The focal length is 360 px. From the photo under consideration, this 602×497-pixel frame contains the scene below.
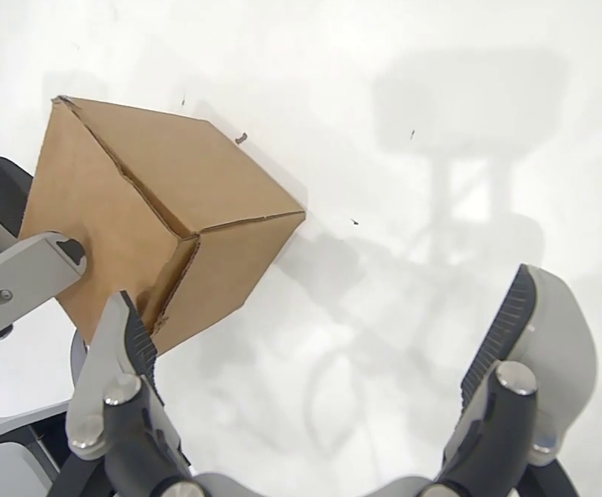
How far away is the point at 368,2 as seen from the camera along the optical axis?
15.0 centimetres

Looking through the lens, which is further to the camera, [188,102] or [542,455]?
[188,102]

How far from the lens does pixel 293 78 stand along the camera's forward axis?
17.0cm

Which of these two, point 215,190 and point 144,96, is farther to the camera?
point 144,96

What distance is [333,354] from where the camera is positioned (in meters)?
0.19

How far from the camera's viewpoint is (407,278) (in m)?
0.16

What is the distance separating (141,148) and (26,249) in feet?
0.17

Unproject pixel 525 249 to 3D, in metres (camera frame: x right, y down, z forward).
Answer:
(0.092, 0.000, 0.141)

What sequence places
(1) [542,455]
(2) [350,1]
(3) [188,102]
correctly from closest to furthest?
(1) [542,455]
(2) [350,1]
(3) [188,102]

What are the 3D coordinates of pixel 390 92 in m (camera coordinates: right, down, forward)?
(0.040, -0.066, 0.153)

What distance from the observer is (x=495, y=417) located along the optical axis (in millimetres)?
65

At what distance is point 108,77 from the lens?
22.0 cm

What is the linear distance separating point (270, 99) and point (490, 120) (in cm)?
9.9

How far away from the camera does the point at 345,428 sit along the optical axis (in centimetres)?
19.6

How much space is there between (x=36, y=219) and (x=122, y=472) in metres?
0.12

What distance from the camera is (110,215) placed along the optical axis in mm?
118

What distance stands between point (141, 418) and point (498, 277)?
0.465 ft

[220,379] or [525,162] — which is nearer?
[525,162]

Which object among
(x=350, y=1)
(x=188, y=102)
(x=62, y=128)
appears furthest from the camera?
(x=188, y=102)

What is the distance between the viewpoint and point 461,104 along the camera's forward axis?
5.60 inches

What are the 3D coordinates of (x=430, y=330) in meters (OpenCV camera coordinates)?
(0.063, 0.038, 0.164)

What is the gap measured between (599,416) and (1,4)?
44.3 cm

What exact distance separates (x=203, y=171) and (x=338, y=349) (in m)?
0.11
